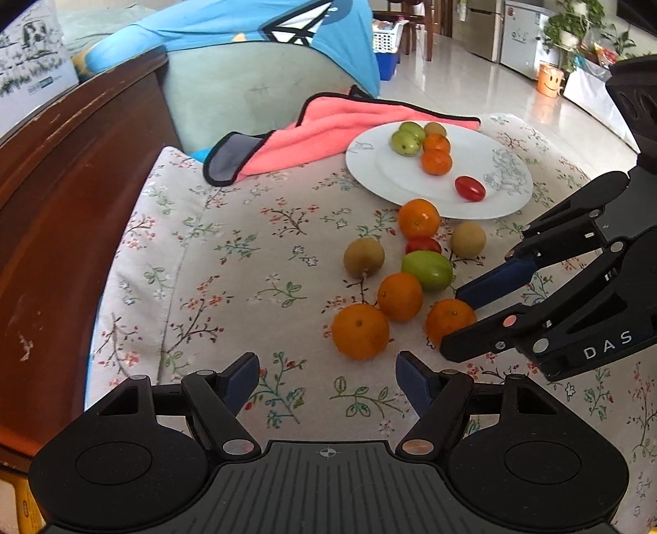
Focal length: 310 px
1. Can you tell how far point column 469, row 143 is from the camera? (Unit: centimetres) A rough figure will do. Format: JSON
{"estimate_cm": 32}
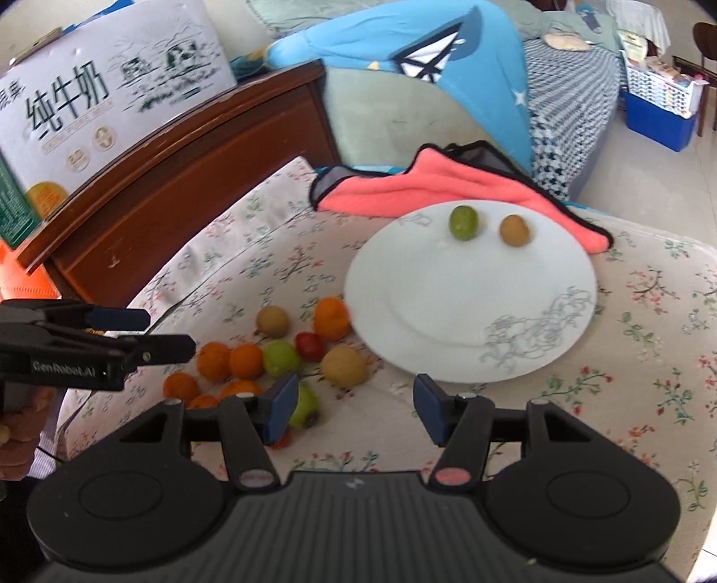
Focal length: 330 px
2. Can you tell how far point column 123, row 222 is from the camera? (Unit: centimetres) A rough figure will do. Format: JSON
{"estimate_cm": 32}
